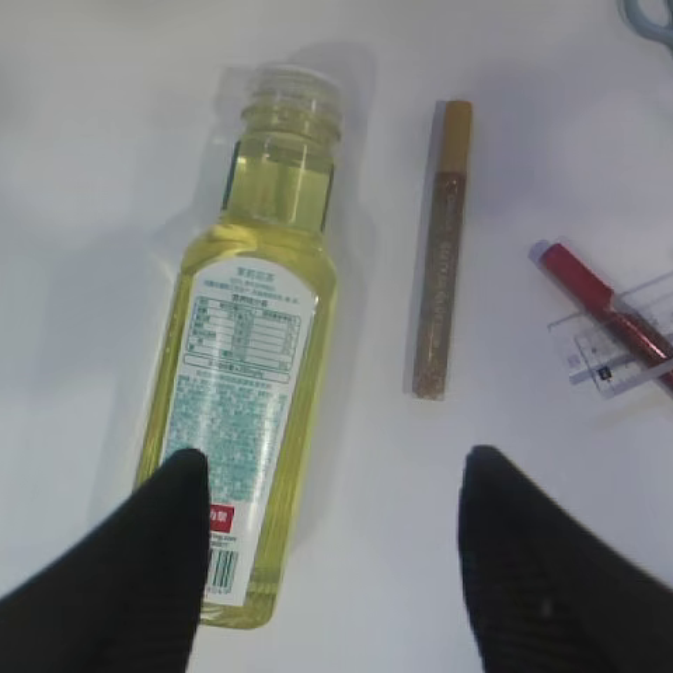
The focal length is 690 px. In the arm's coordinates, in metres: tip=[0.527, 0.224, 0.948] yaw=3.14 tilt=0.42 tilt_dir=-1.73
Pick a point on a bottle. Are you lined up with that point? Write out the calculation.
Bottle: at (248, 366)
Where the gripper would land: (306, 419)
Error right in the image ≈ -0.020 m
Error up in the image ≈ 0.019 m
Image right, in the arm's axes = (cos(yaw), sin(yaw)) = (cos(3.14), sin(3.14)) = (-1.000, 0.002)
Image up, in the arm's axes = (-sin(yaw), cos(yaw)) = (-0.002, -1.000)
Move = error right × image right + error up × image up = -0.020 × (-1.000, 0.002) + 0.019 × (-0.002, -1.000) = (0.020, -0.019) m
Target = tip + move = (0.527, 0.224) + (0.020, -0.019) = (0.547, 0.205) m
Distance to move = √(0.020² + (-0.019)²) = 0.028 m
Lined up (within 0.02 m)? 0.028 ≥ 0.02, so no
